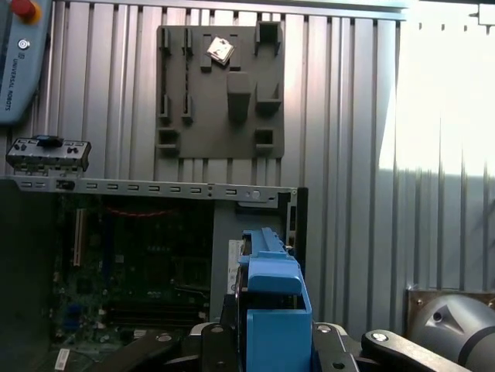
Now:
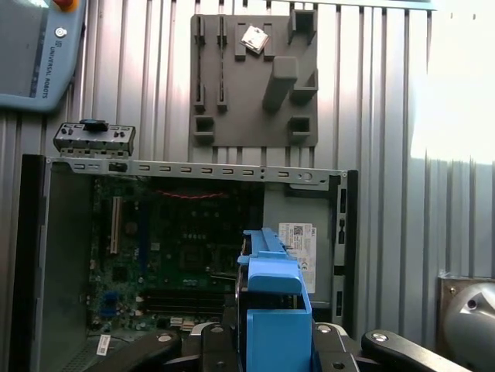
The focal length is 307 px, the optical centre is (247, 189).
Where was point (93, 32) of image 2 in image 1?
[60, 43]
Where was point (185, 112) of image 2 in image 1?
[151, 124]
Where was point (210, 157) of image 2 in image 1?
[176, 169]
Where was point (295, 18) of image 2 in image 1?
[259, 30]
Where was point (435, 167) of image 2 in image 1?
[404, 180]
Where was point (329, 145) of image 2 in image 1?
[296, 156]
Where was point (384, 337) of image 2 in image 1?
on the gripper
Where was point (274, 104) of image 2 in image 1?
[238, 115]
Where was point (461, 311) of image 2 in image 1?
[427, 323]
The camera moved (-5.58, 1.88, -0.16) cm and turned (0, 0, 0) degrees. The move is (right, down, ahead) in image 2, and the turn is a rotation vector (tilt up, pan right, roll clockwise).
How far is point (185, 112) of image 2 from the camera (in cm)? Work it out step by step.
Same point in image 1: (151, 124)
Lens distortion: small
Without the rotation = (151, 124) rotated by (0, 0, 0) degrees = (151, 124)
Disparity in x = 151 - 185 = -34 px
Pixels from centre = 151 - 247 = -96 px
Depth = (focal length × move right - pixels from centre × move ahead) / disparity = (307 × (-5.58) - (-96) × (-0.16)) / (-34) = (-1713.06 - 15.36) / (-34) = -1728.42 / (-34) = 50.8 cm
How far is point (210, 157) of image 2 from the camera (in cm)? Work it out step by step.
Same point in image 1: (176, 169)
Lens distortion: small
Without the rotation = (176, 169) rotated by (0, 0, 0) degrees = (176, 169)
Disparity in x = 176 - 210 = -34 px
Pixels from centre = 176 - 247 = -71 px
Depth = (focal length × move right - pixels from centre × move ahead) / disparity = (307 × (-5.58) - (-71) × (-0.16)) / (-34) = (-1713.06 - 11.36) / (-34) = -1724.42 / (-34) = 50.7 cm
